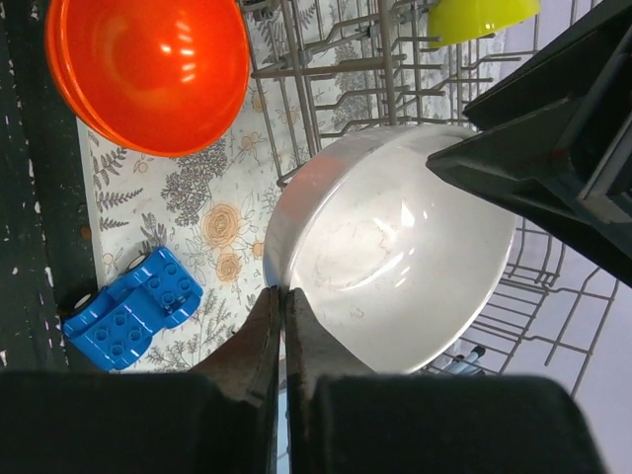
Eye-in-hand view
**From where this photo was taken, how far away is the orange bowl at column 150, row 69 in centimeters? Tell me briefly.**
About 25.4 cm from the camera.

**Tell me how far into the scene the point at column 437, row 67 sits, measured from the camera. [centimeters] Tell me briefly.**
Depth: 54.3 cm.

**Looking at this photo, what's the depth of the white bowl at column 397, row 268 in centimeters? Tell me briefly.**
Roughly 21.2 cm.

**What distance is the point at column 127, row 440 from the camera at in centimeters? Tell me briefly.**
It's 2.9 cm away.

